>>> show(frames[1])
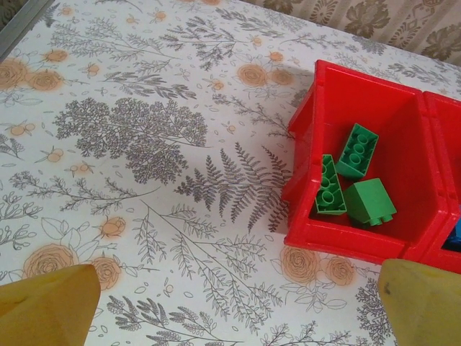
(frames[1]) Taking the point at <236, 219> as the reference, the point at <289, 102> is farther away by 8.5 cm.
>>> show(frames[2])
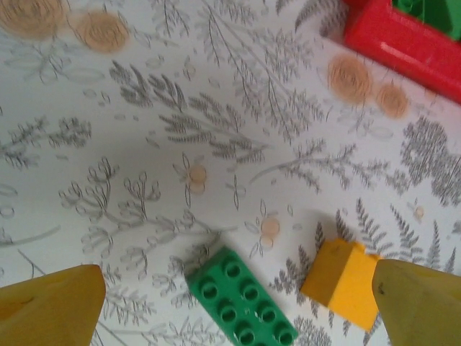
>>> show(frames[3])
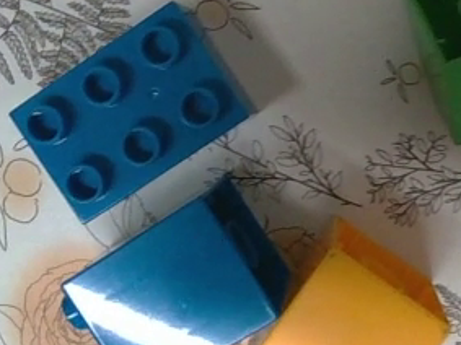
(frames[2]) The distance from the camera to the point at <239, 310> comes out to 15.4 cm.
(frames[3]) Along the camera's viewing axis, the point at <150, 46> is 14.5 cm out.
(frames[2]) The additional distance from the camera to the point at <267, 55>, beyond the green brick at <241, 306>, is 4.4 cm.
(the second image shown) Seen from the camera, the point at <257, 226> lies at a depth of 18.1 cm.
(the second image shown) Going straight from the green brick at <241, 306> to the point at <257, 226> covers 4.9 cm.
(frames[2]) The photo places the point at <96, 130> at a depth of 16.3 cm.
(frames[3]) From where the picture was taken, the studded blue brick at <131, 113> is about 14.8 cm away.
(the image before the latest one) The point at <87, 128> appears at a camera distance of 16.1 cm.
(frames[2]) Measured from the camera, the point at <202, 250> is 17.0 cm away.
